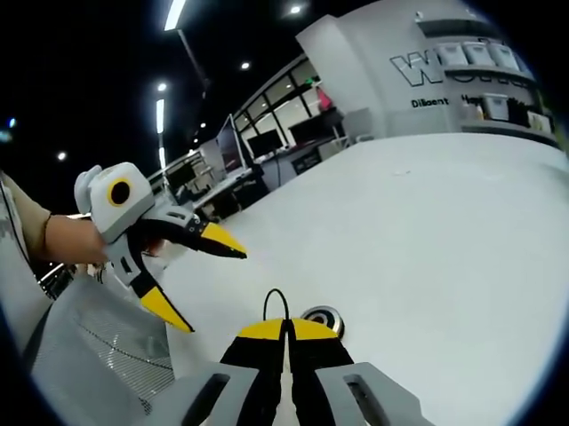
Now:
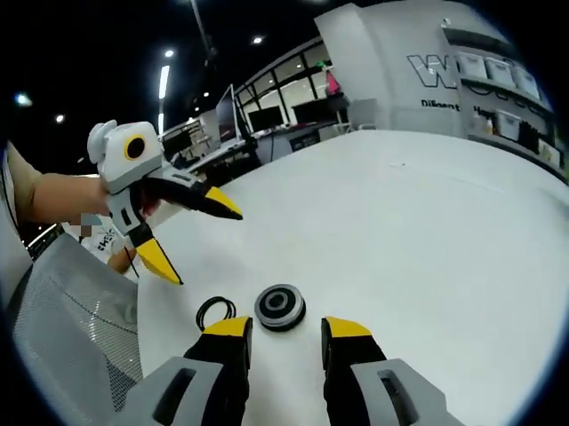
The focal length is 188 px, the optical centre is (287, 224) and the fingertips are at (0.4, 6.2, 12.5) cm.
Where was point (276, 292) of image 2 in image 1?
[315, 314]
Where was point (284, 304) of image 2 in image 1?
[325, 324]
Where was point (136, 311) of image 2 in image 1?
[168, 349]
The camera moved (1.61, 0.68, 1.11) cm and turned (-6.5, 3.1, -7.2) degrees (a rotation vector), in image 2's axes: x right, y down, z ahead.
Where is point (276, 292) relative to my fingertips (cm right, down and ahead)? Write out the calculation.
In image 1: (315, 314)
Lens distortion: too large to triangulate
Estimated depth: about 15.5 cm
Right of the camera: about -1.0 cm
Down from the camera: about 5.9 cm
Offset = (right, down, depth) - fingertips = (-1.0, 5.9, 15.5) - (0.4, 6.2, 12.5) = (-1.4, -0.3, 3.0) cm
Between the fingers? no
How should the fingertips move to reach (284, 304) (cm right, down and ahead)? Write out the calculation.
In image 1: (325, 324)
Lens distortion: too large to triangulate
Estimated depth: about 14.2 cm
Right of the camera: about -0.2 cm
Down from the camera: about 6.5 cm
Offset = (right, down, depth) - fingertips = (-0.2, 6.5, 14.2) - (0.4, 6.2, 12.5) = (-0.6, 0.3, 1.7) cm
Between the fingers? no
